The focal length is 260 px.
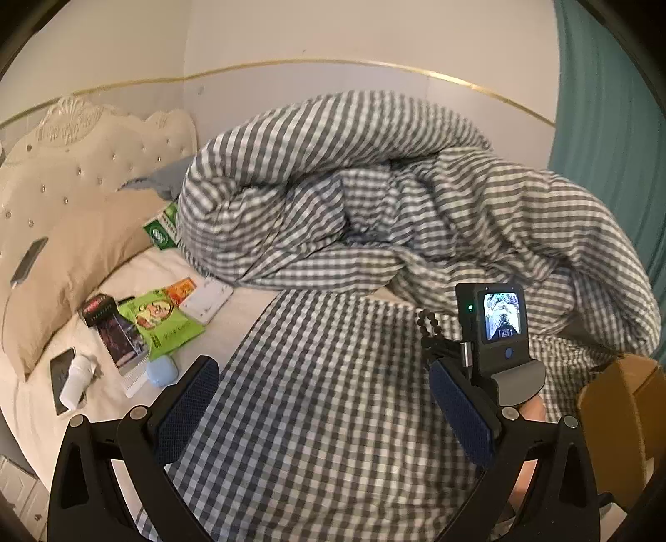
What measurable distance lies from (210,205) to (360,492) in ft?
1.345

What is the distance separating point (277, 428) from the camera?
11.05 inches

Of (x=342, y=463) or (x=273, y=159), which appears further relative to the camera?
(x=273, y=159)

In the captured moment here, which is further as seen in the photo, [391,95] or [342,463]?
[391,95]

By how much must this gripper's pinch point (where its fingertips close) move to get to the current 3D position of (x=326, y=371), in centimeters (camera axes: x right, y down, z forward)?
(0.5, 9.0, 23.1)

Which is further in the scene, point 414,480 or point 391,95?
point 391,95

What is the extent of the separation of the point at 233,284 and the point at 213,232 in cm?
17.8

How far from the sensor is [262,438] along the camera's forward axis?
26.7 cm

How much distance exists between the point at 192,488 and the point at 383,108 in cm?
59.1

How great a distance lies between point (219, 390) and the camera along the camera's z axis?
30.5 centimetres

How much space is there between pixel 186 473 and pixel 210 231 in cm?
32.2

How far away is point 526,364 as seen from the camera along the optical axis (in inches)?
7.02

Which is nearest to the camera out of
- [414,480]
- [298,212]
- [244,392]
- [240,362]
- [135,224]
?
[414,480]

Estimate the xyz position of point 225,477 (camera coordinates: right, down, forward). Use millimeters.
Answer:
(-112, 218, 218)

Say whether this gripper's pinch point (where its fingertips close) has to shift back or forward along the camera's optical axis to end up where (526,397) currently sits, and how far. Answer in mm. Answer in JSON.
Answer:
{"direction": "forward", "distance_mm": 19}

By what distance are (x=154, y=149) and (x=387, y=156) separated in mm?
1180

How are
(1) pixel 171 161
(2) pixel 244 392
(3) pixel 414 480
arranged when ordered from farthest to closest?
(1) pixel 171 161, (2) pixel 244 392, (3) pixel 414 480

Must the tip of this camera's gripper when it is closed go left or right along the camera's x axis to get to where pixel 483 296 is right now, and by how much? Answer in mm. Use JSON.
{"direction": "right", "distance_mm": 147}

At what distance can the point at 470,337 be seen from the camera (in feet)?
0.668

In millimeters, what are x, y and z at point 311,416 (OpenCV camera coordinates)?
(-16, 167, 299)

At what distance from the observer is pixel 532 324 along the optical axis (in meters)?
0.405

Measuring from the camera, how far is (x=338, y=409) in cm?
31.3

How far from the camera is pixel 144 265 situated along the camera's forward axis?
0.530 m

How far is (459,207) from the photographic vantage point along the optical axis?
14.86 inches

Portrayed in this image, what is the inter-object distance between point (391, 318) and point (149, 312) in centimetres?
42.6

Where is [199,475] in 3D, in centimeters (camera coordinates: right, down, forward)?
(-14.4, 22.0, 21.2)

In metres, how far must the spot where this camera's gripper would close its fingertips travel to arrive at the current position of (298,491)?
0.217
